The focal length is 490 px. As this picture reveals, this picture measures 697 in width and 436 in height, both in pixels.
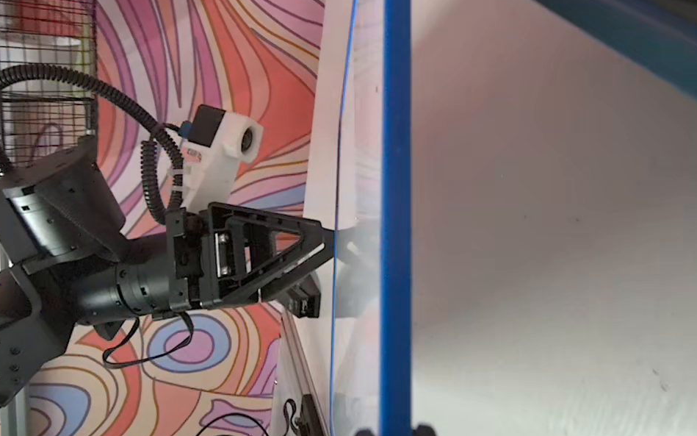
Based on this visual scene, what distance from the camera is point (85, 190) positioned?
367mm

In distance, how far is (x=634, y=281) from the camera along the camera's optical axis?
0.598ft

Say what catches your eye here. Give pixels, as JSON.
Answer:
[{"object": "whiteboard", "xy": [395, 115]}]

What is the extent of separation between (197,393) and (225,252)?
0.577 meters

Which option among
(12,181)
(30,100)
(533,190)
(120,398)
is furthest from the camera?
(120,398)

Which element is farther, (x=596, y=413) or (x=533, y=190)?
(x=533, y=190)

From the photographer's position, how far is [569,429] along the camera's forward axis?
21.8 cm

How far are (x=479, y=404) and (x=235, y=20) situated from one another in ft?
1.802

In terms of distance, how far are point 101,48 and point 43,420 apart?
52.4 centimetres

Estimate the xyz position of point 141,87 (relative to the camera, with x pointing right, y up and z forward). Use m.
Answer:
(-0.263, 0.160, 0.661)

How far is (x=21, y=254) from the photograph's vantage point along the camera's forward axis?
0.371 metres

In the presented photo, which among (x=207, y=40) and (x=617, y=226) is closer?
(x=617, y=226)

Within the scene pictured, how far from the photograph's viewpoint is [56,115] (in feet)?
1.962

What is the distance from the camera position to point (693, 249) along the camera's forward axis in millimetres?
159

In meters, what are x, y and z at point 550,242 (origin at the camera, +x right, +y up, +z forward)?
(0.097, -0.010, 0.228)

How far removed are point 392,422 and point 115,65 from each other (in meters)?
0.667

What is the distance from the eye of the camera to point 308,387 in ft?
2.199

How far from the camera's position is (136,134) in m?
0.676
